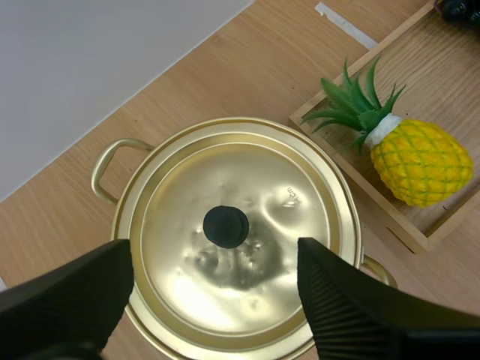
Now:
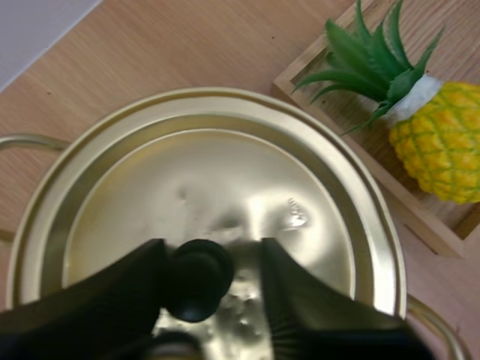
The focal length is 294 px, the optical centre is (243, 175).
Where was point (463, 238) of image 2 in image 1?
[427, 236]
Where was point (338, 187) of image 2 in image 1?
[321, 181]
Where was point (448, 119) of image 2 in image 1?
[403, 143]
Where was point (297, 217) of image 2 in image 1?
[292, 199]
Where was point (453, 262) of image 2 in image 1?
[427, 261]
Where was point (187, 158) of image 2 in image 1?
[225, 159]
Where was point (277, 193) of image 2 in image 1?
[281, 183]
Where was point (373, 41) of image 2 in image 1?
[352, 91]
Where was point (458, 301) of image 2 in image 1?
[431, 292]
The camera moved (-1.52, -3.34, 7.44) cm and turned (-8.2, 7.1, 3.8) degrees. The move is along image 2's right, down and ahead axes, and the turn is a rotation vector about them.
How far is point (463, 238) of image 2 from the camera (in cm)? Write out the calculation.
Same point in image 1: (427, 236)
Lens distortion: small
Corrected for the turn = (427, 236) rotated by (8.2, -7.1, -3.8) degrees = (379, 180)
Shift in x = 379 - 463 = -84 px
Pixels from centre = 379 - 243 = 136 px
Depth = (focal length * move right - pixels from centre * move ahead) / shift = (294 * (-1.52) - 136 * 7.44) / (-84) = (-446.88 - 1011.84) / (-84) = -1458.72 / (-84) = 17.4 cm
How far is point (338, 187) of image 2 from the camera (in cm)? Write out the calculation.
Same point in image 1: (321, 181)
Lens distortion: small
Corrected for the turn = (321, 181) rotated by (8.2, -7.1, -3.8) degrees = (282, 135)
Shift in x = 282 - 338 = -56 px
Pixels from centre = 282 - 243 = 39 px
Depth = (focal length * move right - pixels from centre * move ahead) / shift = (294 * (-1.52) - 39 * 7.44) / (-56) = (-446.88 - 290.16) / (-56) = -737.04 / (-56) = 13.2 cm
